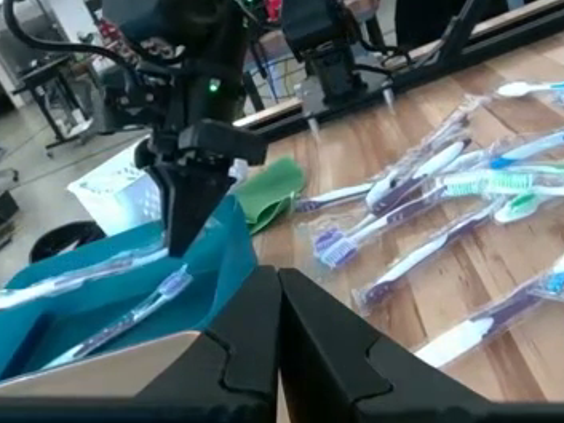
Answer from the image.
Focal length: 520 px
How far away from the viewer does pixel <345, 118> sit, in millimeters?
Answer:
739 millimeters
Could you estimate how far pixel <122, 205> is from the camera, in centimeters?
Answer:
57.0 centimeters
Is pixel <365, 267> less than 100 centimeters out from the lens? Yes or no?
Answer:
yes
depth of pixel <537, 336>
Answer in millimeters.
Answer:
303 millimeters
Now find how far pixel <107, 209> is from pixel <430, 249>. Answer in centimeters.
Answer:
37.0 centimeters
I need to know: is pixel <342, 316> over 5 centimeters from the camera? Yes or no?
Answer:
yes
